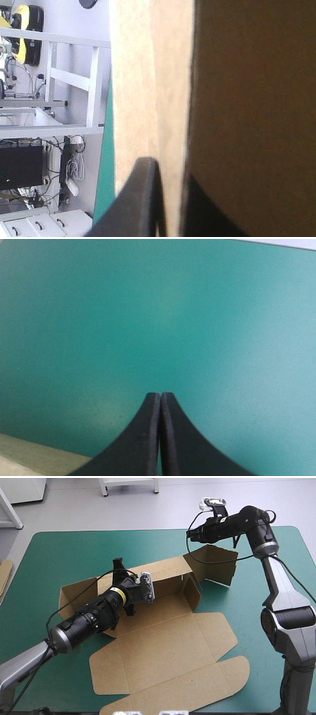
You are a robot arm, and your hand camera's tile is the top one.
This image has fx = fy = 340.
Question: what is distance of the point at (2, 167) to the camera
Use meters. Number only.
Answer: 2.39

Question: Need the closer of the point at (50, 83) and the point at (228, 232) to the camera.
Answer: point at (228, 232)

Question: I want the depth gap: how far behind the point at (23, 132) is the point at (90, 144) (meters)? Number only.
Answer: 0.74

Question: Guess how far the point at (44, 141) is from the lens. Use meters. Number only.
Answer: 2.55

